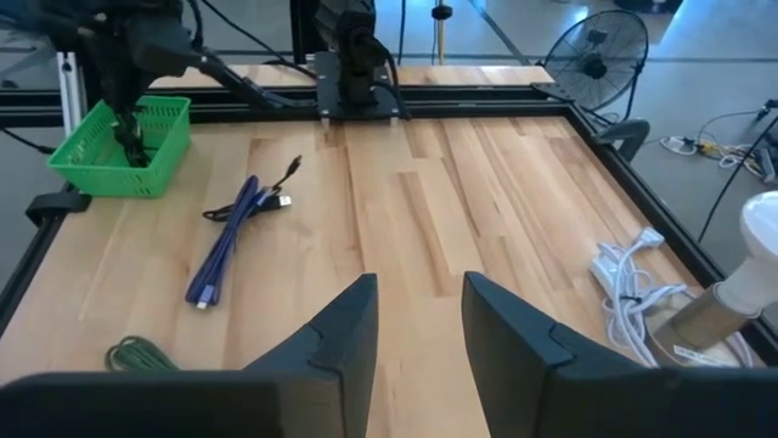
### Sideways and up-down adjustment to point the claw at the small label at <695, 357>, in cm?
28.5 right and 19.6 down

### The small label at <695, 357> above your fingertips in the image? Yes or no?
No

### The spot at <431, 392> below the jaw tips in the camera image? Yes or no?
Yes

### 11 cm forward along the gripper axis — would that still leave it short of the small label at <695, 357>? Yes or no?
Yes

